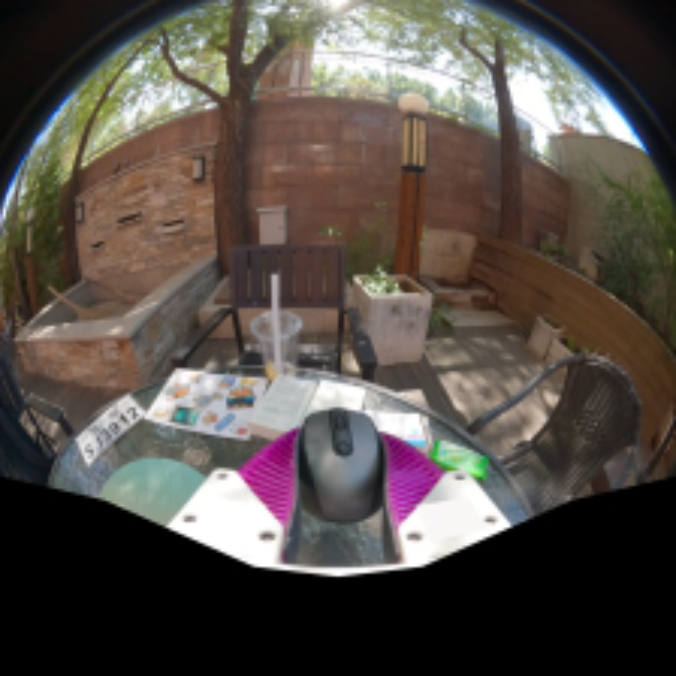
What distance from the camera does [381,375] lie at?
1724 mm

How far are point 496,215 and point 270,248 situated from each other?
3.559m

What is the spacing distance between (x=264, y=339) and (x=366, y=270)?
3080 millimetres

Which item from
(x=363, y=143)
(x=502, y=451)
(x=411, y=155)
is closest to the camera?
(x=502, y=451)

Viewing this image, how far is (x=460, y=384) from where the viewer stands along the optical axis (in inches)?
64.91

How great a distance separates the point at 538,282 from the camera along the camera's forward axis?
207.7 cm

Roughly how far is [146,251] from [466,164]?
4.377 m

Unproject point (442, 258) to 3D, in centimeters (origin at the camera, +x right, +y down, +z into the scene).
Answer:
(135.6, -103.4, 316.4)

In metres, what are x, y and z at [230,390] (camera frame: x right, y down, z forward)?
(-0.196, 0.098, 0.448)

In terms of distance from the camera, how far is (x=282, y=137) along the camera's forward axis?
7.818 feet

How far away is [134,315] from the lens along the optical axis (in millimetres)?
1377

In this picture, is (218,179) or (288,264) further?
(218,179)

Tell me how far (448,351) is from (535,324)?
3.305 ft

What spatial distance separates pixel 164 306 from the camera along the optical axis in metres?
1.626

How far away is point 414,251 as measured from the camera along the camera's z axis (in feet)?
6.640

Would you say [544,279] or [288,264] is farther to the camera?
[544,279]

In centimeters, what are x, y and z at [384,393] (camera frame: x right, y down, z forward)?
(8.3, 10.1, 46.2)

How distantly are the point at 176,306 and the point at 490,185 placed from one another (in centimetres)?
405.6

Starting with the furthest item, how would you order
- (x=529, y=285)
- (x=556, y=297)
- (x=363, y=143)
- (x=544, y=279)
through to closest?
1. (x=363, y=143)
2. (x=529, y=285)
3. (x=544, y=279)
4. (x=556, y=297)

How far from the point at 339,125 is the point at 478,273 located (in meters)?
2.620

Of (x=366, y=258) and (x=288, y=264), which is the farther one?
(x=366, y=258)

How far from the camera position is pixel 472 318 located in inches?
102.90

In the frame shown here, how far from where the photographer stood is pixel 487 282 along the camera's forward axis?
9.753 ft
